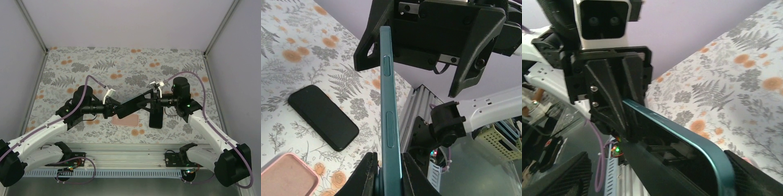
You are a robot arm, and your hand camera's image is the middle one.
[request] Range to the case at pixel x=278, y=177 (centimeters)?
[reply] 26.3 cm
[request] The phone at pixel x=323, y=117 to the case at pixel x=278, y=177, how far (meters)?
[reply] 0.128 m
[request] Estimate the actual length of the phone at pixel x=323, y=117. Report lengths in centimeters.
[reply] 15.1 cm
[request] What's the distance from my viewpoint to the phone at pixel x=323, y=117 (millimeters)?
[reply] 357 mm
